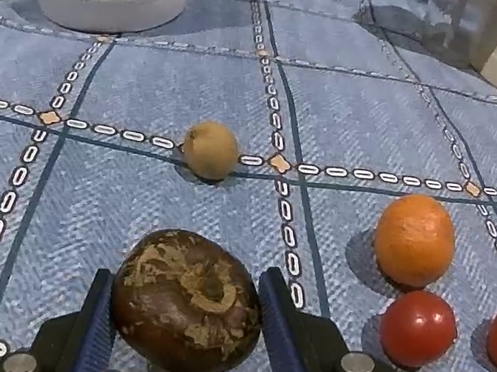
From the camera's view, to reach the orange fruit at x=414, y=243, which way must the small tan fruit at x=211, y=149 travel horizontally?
right
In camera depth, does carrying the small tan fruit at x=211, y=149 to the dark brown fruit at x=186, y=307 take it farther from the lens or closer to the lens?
closer
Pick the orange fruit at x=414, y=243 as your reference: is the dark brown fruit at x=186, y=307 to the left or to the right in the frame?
left
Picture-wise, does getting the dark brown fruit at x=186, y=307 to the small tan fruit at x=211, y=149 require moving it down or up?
up
